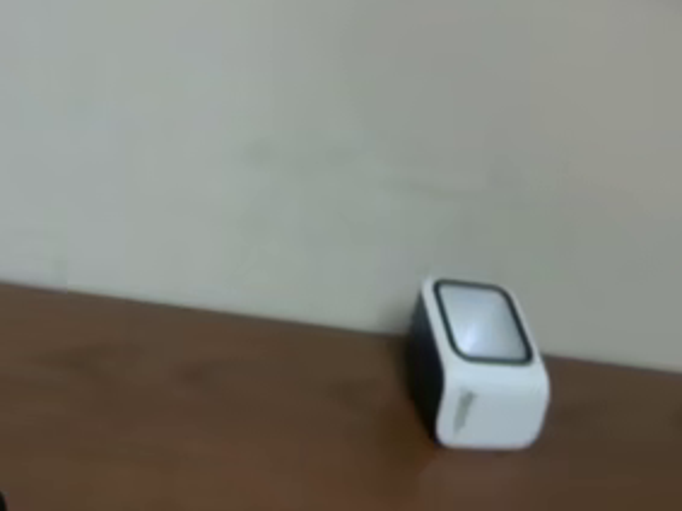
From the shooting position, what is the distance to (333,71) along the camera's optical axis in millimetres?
609

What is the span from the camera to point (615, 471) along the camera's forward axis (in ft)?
1.962

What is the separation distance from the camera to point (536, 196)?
0.680m

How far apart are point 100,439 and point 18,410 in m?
0.056

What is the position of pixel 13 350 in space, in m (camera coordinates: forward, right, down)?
(0.554, -0.227, 0.066)

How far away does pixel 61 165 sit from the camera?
1.998 feet

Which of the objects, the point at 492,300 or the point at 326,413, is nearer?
the point at 326,413

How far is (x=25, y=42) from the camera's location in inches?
22.42

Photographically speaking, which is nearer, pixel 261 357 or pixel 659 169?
pixel 261 357

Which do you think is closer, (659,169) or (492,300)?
(492,300)

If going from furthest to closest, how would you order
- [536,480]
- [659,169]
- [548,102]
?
[659,169] > [548,102] > [536,480]

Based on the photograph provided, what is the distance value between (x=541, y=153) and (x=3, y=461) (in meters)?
0.467

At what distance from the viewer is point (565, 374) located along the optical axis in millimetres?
722

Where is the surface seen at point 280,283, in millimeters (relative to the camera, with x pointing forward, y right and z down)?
(676, -50, 24)

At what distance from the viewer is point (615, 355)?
76.6 cm

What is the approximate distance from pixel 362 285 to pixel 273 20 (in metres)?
0.236

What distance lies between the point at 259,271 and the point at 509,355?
0.222 meters

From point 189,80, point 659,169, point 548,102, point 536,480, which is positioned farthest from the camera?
point 659,169

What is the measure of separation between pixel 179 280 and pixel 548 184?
1.072ft

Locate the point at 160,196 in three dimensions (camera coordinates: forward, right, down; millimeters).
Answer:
(629, -142, -47)

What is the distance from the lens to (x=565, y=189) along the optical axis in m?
0.681

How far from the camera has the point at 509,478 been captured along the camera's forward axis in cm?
55.6

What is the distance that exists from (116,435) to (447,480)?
8.70 inches
